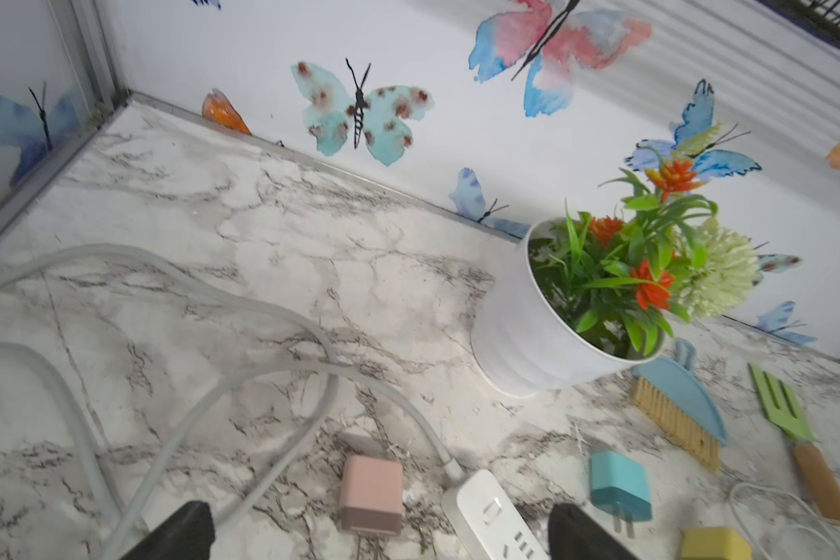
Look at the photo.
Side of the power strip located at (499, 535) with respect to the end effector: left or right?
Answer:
Right.
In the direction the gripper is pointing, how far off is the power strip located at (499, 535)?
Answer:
98mm.
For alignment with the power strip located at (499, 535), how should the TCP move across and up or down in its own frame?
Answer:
89mm to the right; 159mm down.
